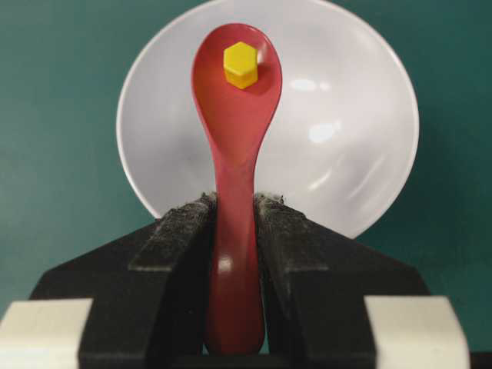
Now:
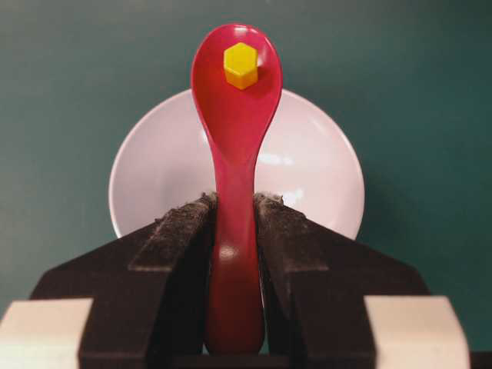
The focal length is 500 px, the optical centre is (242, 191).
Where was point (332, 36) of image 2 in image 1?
out of view
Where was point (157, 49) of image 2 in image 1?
out of view
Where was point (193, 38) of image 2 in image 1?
out of view
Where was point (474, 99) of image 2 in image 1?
out of view
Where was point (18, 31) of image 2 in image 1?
out of view
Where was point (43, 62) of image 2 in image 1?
out of view
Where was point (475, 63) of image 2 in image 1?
out of view
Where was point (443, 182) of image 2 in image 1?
out of view
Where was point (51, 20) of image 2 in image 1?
out of view
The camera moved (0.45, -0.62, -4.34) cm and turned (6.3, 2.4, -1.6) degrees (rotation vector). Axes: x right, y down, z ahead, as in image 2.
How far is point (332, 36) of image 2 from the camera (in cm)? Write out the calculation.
Same point in image 1: out of view, so can't triangulate
Depth by eye ≈ 46.0 cm
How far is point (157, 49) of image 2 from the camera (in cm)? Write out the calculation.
Same point in image 1: out of view, so can't triangulate
Depth by eye ≈ 44.7 cm
